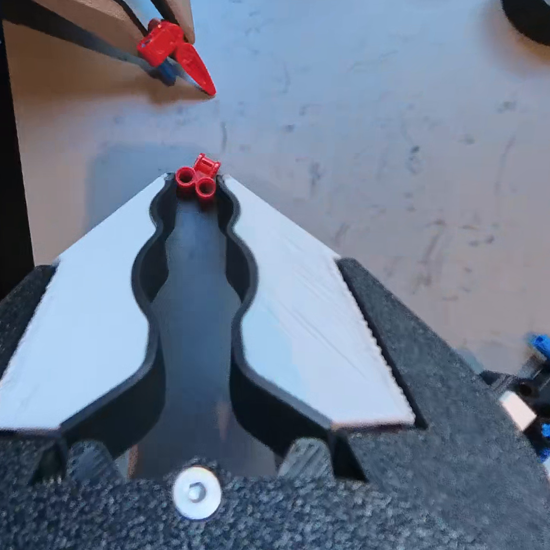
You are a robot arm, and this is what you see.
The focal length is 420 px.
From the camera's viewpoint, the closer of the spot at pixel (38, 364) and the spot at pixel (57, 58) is the spot at pixel (38, 364).
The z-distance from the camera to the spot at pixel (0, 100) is 23 centimetres.
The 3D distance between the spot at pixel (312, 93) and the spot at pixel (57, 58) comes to 10 centimetres.
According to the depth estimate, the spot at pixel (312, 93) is 16 centimetres from the camera.
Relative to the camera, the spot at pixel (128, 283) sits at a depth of 9 centimetres.
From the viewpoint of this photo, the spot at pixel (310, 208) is 16 centimetres away.
